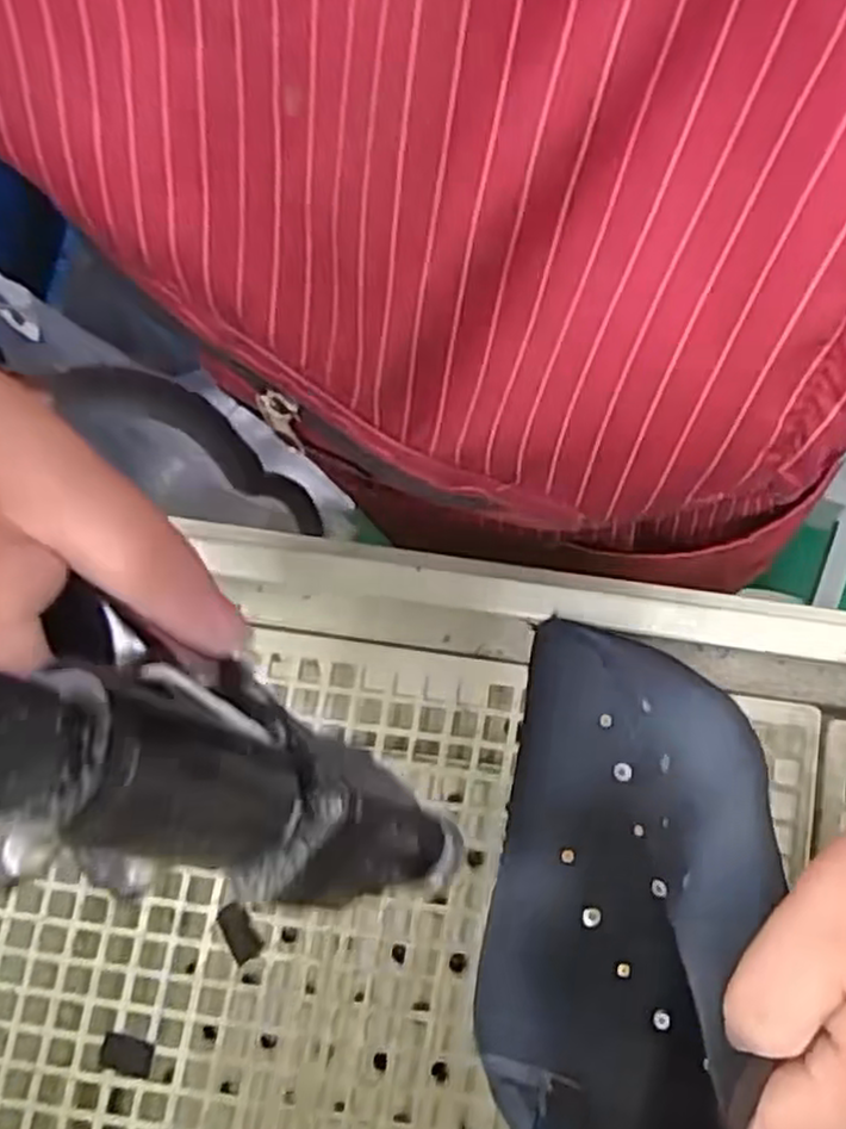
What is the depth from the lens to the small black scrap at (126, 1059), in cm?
34.2
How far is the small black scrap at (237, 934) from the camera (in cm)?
34.6
